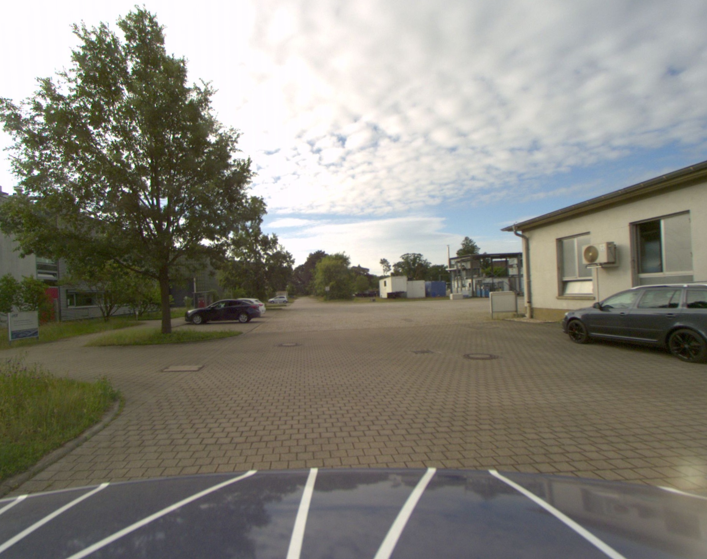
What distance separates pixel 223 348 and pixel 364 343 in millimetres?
5016

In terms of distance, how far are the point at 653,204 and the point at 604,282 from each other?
8.98ft

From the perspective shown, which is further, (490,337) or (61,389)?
(490,337)

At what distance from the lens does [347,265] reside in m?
79.2

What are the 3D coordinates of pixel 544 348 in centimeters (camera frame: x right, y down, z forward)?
(529, 200, 1054)

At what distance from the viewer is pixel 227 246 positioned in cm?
1293

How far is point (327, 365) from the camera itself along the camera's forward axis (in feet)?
29.3

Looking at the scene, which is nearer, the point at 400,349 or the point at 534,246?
the point at 400,349

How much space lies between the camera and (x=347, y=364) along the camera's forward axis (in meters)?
9.03

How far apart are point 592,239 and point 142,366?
48.8 ft

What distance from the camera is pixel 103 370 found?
790 centimetres

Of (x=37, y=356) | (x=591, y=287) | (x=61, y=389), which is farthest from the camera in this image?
(x=591, y=287)

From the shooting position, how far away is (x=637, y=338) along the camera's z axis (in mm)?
8161

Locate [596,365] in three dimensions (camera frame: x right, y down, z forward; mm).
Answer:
(5343, 1943, 8436)

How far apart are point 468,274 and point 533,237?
48399 mm

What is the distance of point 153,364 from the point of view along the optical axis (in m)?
8.78

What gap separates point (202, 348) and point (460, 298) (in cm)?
4662

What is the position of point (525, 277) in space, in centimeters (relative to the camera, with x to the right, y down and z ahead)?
(749, -4, 1663)

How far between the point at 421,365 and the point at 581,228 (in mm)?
8566

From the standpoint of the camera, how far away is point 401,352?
11.0 metres

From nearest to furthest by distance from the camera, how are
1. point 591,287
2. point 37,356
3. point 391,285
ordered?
point 37,356
point 591,287
point 391,285

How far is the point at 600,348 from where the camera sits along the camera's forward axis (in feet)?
29.9

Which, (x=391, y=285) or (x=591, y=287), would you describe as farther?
(x=391, y=285)
